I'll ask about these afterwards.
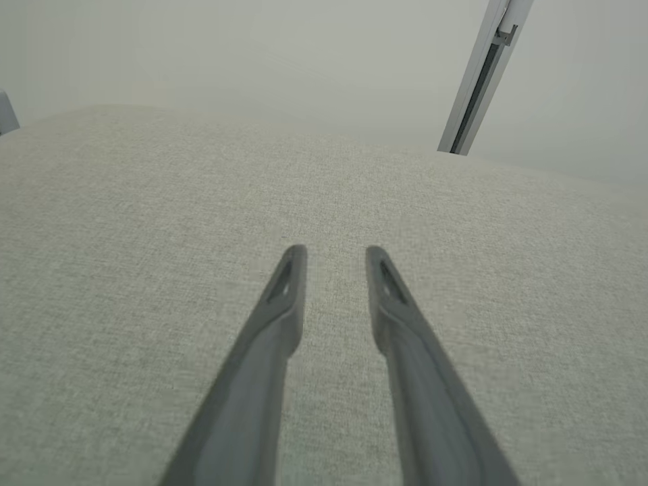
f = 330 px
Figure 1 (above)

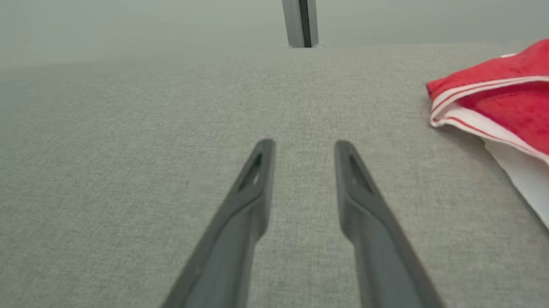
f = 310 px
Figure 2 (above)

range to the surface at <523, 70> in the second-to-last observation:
59.6 centimeters
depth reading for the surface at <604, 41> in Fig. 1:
54.1 centimeters
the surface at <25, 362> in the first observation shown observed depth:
15.6 centimeters
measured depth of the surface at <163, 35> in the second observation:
75.5 centimeters
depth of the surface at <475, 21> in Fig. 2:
56.4 centimeters
